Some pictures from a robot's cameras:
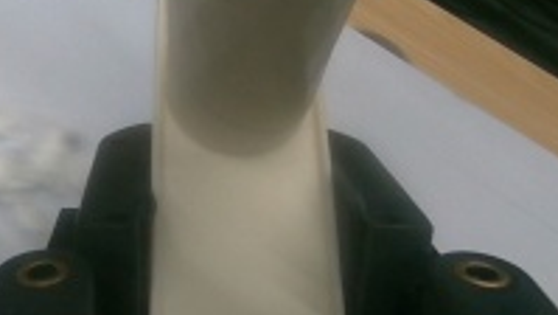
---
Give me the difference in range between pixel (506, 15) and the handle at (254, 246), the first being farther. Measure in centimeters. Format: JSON {"answer_cm": 158.9}
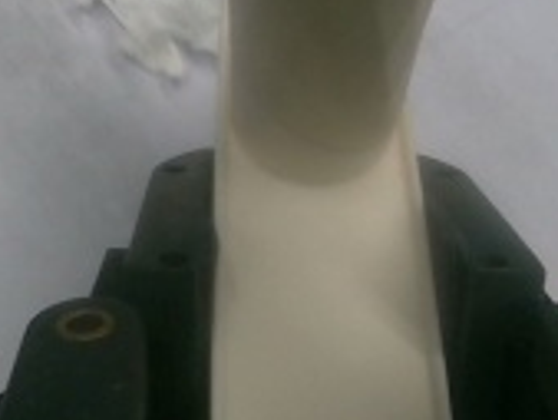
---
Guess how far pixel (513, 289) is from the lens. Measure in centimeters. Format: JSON {"answer_cm": 8.0}
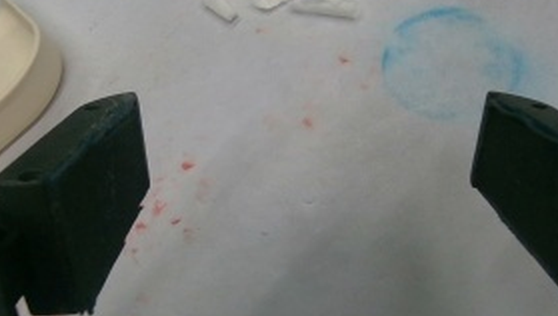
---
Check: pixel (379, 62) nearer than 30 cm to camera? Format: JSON {"answer": true}
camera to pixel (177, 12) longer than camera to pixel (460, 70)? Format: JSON {"answer": true}
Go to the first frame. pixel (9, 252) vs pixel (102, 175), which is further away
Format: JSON {"answer": "pixel (9, 252)"}
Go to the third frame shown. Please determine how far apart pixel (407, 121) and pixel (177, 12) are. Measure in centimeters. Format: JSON {"answer_cm": 12.1}
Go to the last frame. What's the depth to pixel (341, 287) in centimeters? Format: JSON {"answer_cm": 12.1}
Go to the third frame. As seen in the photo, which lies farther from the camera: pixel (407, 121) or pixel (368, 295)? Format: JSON {"answer": "pixel (407, 121)"}
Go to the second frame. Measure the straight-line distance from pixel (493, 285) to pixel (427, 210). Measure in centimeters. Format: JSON {"answer_cm": 1.9}
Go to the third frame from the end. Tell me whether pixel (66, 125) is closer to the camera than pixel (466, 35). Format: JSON {"answer": true}
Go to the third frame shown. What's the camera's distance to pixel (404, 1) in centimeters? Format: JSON {"answer_cm": 16.7}
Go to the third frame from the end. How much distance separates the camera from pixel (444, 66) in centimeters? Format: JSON {"answer_cm": 38.0}
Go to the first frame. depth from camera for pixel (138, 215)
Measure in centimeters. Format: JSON {"answer_cm": 8.0}
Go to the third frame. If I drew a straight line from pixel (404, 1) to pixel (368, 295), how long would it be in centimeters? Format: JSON {"answer_cm": 11.3}
